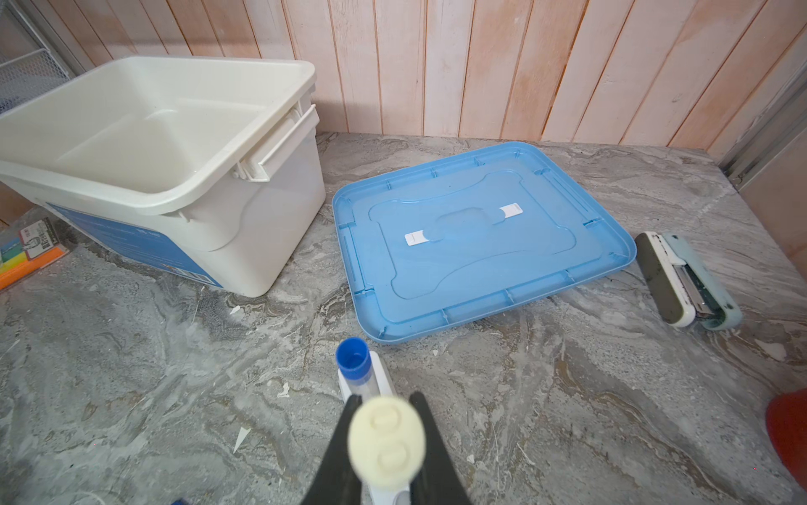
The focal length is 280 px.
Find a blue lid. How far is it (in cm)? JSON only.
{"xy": [469, 234], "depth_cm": 37.0}
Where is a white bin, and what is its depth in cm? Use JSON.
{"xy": [166, 151], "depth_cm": 46.6}
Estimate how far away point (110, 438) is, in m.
0.27
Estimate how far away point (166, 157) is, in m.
0.47
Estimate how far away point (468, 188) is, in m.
0.42
